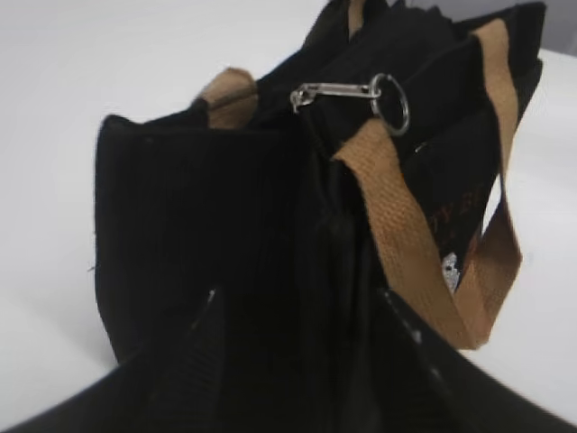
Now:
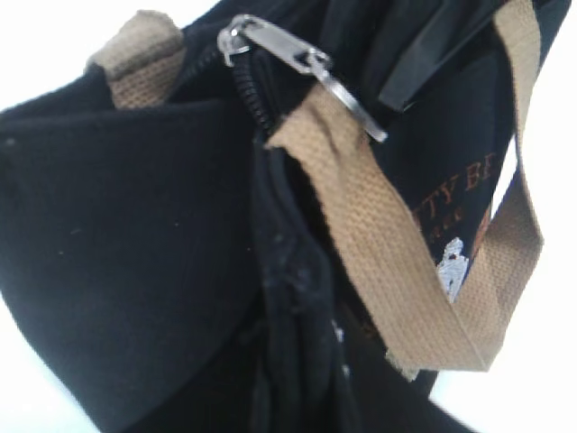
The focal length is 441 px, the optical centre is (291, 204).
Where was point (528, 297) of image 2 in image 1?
[509, 306]
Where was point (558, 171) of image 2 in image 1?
[540, 205]
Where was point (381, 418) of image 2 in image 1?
on the gripper
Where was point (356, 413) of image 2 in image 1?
on the gripper
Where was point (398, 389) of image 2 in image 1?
on the gripper
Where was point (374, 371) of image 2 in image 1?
on the gripper
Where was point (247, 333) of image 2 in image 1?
on the gripper
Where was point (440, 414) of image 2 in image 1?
on the gripper
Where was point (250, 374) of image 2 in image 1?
on the gripper
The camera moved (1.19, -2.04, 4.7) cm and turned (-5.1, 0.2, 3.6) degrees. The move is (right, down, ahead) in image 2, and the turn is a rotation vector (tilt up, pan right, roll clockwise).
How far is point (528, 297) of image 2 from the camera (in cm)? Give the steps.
Same point in image 1: (509, 306)
Lens distortion: small
With the camera's turn undone = (509, 306) rotated by (5.1, -0.2, -3.6) degrees = (508, 252)
Disparity in y = 252 - 297 = -45 px
Pixels from centre = 252 - 204 = 48 px
Depth = (focal length · move down - pixels from centre · move ahead) / disparity = (441 · (-2.04) - 48 · 4.7) / (-45) = (-899.64 - 225.6) / (-45) = -1125.24 / (-45) = 25.0 cm
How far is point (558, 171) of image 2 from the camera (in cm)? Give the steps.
Same point in image 1: (540, 205)
Lens distortion: small
With the camera's turn undone = (540, 205) rotated by (5.1, -0.2, -3.6) degrees = (538, 150)
Disparity in y = 150 - 171 = -21 px
Pixels from centre = 150 - 204 = -54 px
Depth = (focal length · move down - pixels from centre · move ahead) / disparity = (441 · (-2.04) - (-54) · 4.7) / (-21) = (-899.64 - (-253.8)) / (-21) = -645.84 / (-21) = 30.8 cm
